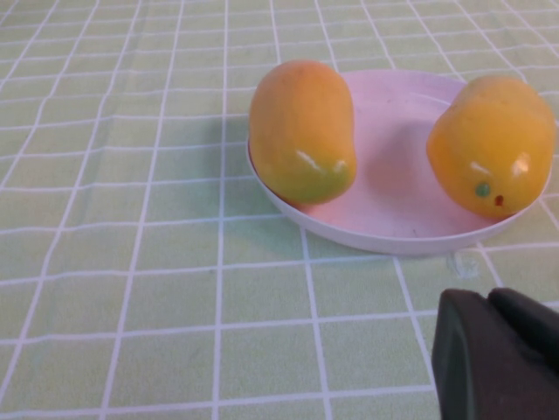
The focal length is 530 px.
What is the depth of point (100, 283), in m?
0.287
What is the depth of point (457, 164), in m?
0.281
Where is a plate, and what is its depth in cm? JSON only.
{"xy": [396, 212], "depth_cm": 31.7}
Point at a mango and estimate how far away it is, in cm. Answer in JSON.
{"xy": [301, 150], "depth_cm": 27.9}
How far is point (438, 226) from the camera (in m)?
0.306
